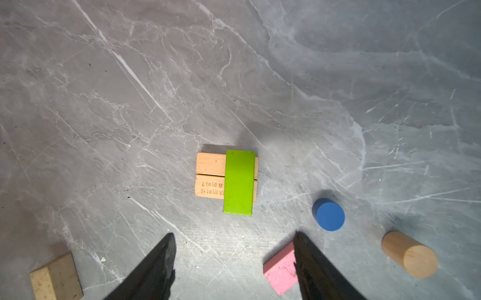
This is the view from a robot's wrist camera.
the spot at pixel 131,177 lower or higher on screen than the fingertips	higher
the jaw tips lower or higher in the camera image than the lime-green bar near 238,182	lower
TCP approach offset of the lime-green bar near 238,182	3 inches
